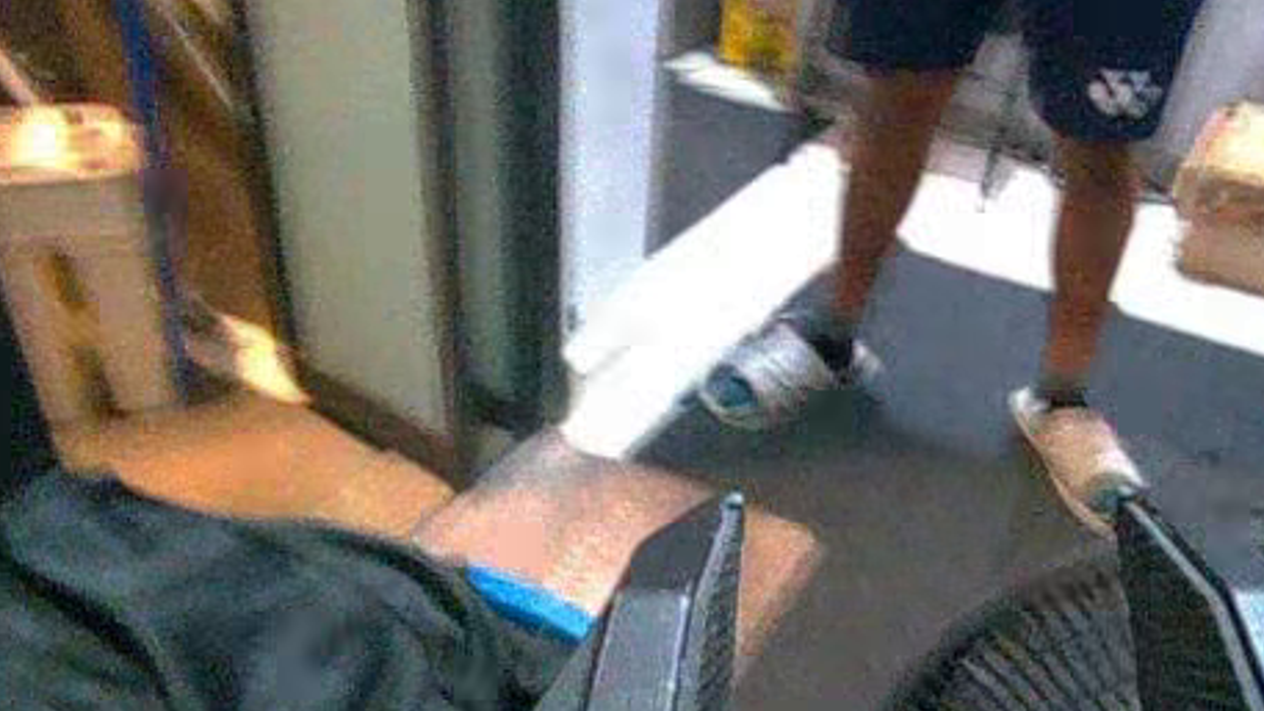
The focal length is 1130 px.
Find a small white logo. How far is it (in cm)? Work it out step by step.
Pixel: (1118, 92)
Edge pixels: (1088, 94), (1163, 94)
Span in pixels = 1163 - 1088 = 75 px
Actual span ≈ 7.9 cm
Distance = focal length * actual span / span in pixels = 1130 * 7.9 / 75 = 119.0 cm
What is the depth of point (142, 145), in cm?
124.9
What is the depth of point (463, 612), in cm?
42.5
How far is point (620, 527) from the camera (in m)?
1.242
